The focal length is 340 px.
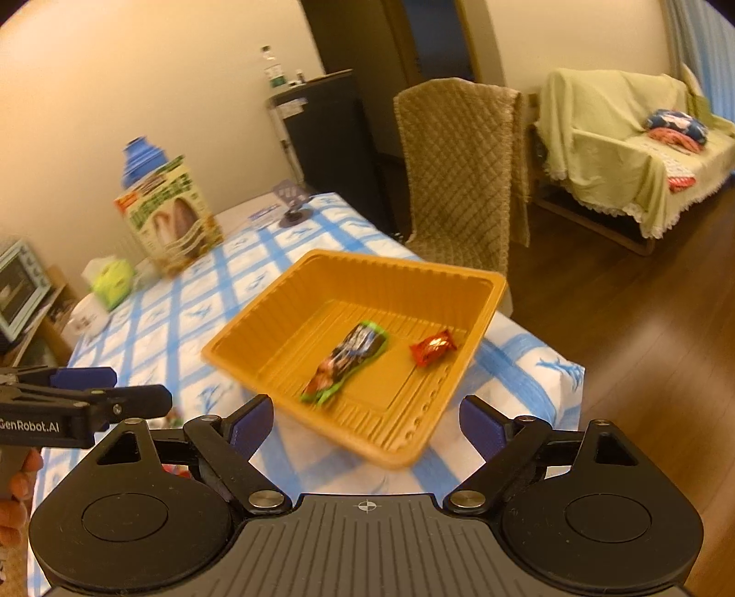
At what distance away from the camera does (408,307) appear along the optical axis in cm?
40.3

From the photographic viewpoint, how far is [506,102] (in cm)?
61.0

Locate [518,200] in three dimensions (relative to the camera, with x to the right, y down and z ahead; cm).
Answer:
(39.3, -30.3, 79.3)

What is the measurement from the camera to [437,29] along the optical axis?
2.098 m

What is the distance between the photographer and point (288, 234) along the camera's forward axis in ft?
2.305

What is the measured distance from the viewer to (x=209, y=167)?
123.2 cm

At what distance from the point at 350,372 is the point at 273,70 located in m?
1.291

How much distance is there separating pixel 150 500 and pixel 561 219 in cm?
222.0

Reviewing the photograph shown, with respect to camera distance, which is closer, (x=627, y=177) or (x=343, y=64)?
(x=627, y=177)

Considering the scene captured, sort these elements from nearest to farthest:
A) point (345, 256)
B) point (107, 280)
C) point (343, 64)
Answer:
point (345, 256) < point (107, 280) < point (343, 64)

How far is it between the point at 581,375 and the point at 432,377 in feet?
0.533

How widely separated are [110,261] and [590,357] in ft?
5.357

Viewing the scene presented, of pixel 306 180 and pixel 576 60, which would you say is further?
pixel 576 60

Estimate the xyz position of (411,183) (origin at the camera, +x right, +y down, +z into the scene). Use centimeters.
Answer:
(14.4, -43.2, 104.1)

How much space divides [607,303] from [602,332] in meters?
0.183

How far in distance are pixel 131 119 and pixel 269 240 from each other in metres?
1.014

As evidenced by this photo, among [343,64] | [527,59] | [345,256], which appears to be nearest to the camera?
[345,256]

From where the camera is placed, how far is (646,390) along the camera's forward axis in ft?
3.008

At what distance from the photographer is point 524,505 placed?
0.170 feet

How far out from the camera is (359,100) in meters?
1.044

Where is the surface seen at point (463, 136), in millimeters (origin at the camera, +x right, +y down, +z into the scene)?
(248, -465, 771)

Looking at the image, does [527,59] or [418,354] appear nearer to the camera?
[418,354]

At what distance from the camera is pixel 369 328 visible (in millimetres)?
377
